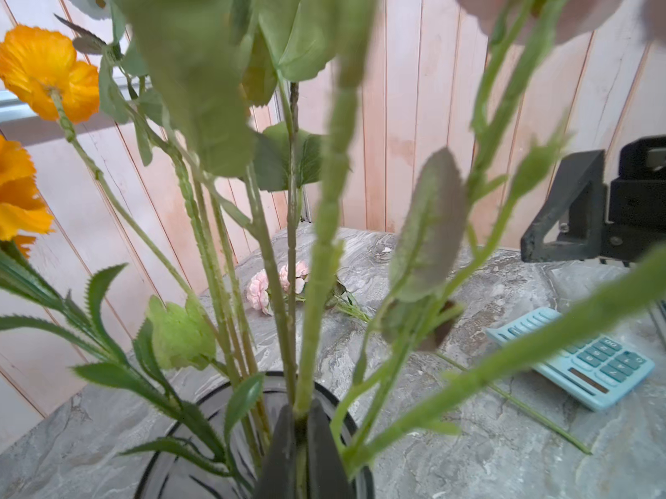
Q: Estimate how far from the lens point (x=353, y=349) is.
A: 421 mm.
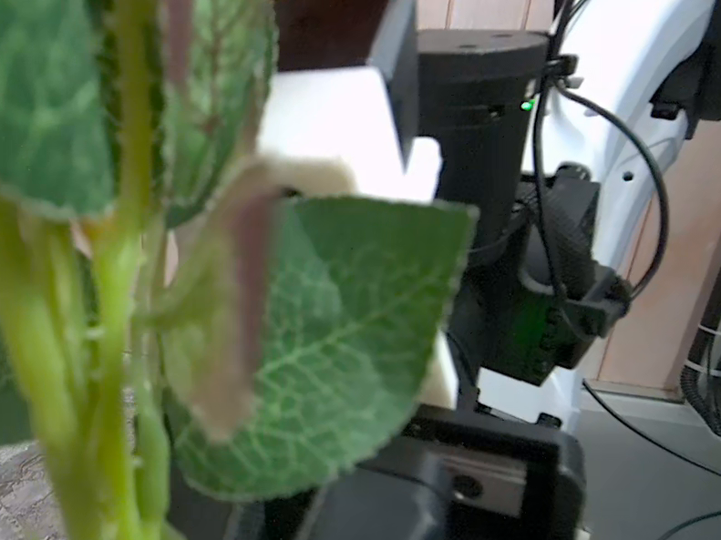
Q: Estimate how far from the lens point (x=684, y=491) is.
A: 649 mm.
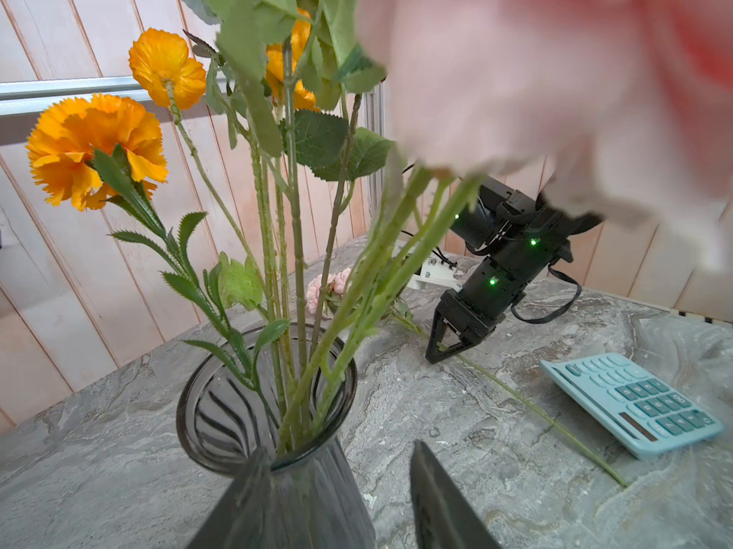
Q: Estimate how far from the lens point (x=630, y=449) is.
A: 327 mm.
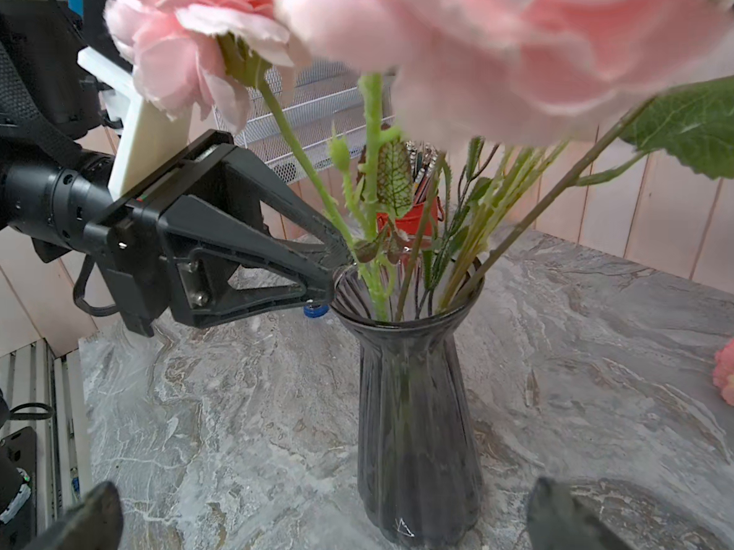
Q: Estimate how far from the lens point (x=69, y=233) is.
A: 194 mm.
